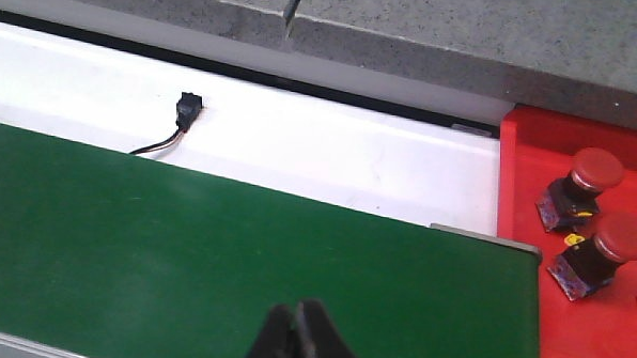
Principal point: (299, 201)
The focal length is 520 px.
Estimate the position of the red button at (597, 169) with respect to the gripper's fingertips: three numbers x, y, z in cm, camera axes x right, y up, z forward.
=> 22.2, 5.6, 27.6
